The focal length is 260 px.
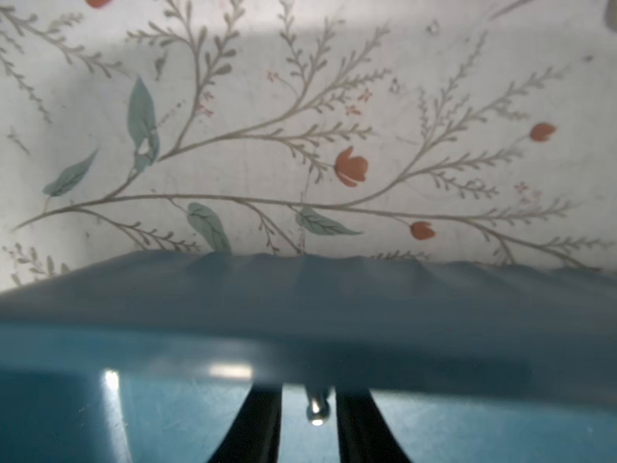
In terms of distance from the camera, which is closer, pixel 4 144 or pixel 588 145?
pixel 588 145

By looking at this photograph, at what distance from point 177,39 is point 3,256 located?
11.3 centimetres

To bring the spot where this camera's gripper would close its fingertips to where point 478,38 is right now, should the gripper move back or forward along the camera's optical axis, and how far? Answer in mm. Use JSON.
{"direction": "back", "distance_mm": 18}

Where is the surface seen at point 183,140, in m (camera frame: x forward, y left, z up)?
(0.094, 0.045, 0.031)

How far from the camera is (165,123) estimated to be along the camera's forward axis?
0.09 meters

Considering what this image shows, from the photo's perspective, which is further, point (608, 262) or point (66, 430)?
point (66, 430)

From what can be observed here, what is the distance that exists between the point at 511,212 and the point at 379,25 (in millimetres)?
72

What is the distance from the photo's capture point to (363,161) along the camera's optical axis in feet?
0.29

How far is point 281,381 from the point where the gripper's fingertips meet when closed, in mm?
47

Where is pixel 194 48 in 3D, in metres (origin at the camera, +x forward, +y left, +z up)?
(0.088, 0.039, 0.058)

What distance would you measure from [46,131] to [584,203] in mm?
192

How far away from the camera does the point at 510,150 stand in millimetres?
84

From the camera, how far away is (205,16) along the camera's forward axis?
0.09m

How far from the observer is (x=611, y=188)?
8.3 cm

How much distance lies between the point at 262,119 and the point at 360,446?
3.69 inches

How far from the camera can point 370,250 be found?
9.5cm

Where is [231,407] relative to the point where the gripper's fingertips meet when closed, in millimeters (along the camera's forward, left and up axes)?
(16, 34, -20)

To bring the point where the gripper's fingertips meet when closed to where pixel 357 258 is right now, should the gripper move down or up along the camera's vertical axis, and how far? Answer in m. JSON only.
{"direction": "up", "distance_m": 0.040}

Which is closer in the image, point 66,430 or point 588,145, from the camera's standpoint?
point 588,145

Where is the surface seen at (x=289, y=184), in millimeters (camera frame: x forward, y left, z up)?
(94, 7, 16)

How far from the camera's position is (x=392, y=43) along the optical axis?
0.08 m

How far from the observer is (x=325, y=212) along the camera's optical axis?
0.09m

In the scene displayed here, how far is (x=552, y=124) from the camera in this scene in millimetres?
81

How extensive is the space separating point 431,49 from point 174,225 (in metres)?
0.11
